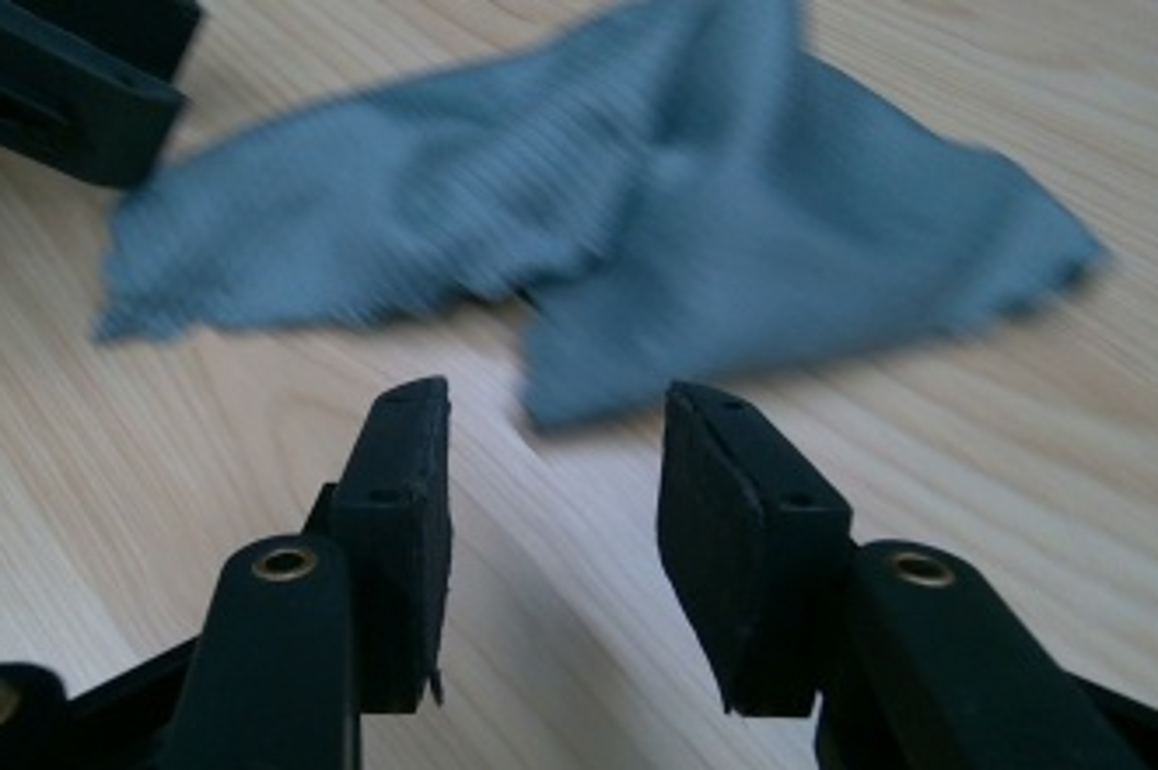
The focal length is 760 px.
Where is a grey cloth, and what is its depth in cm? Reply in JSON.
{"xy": [648, 173], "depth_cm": 17.4}
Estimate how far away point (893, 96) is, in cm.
20.2
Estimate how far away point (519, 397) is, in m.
0.153
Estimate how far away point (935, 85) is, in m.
0.204
